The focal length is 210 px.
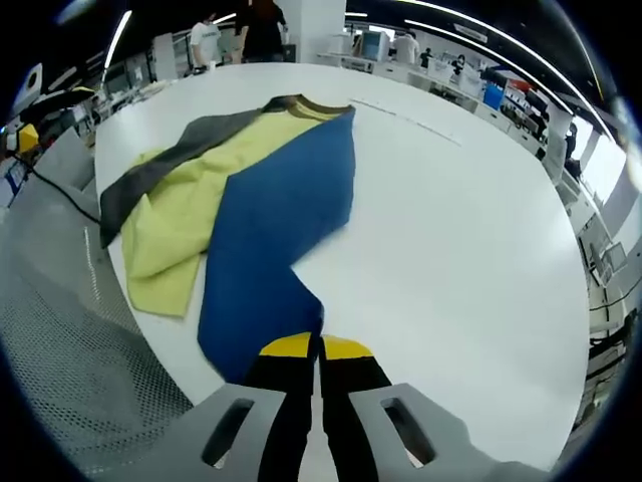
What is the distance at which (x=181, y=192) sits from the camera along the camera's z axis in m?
0.216

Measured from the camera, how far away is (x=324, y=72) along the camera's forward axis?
0.716 meters

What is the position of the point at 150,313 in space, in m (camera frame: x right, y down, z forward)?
(-0.141, 0.061, 0.133)

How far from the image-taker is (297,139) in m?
0.261

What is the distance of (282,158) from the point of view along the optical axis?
0.237 metres

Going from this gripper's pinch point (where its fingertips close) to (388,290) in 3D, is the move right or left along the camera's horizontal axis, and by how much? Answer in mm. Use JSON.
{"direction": "right", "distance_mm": 45}

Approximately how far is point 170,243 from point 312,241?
0.415 ft

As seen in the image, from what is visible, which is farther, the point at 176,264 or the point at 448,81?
the point at 448,81

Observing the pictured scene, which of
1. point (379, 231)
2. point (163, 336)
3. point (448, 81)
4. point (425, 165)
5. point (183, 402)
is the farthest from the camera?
point (448, 81)

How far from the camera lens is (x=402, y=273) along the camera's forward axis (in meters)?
0.168

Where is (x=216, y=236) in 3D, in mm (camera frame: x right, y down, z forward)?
(-88, -5, 172)

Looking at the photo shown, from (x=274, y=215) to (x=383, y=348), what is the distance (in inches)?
5.59

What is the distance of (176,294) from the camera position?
14.2 centimetres

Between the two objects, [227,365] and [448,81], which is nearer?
[227,365]

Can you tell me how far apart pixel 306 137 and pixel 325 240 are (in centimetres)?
16.3

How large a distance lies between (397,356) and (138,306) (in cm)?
21.5

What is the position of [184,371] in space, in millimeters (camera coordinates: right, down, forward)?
(-96, 93, 111)

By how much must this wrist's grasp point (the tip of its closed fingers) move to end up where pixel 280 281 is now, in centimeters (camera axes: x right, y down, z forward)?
(-3.9, -2.6, 3.1)

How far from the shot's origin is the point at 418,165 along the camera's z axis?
0.896 feet

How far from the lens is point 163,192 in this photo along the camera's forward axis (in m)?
0.214

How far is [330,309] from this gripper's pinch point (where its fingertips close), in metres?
0.022

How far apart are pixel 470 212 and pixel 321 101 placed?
399 millimetres

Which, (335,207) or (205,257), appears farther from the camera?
(335,207)

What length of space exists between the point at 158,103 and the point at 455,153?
3.518 feet

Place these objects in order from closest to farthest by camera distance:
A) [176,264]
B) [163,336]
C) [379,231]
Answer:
[163,336] < [176,264] < [379,231]

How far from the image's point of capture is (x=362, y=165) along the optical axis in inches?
10.16

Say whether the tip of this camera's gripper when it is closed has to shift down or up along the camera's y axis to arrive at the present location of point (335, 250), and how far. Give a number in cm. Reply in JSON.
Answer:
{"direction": "up", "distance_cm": 4.9}
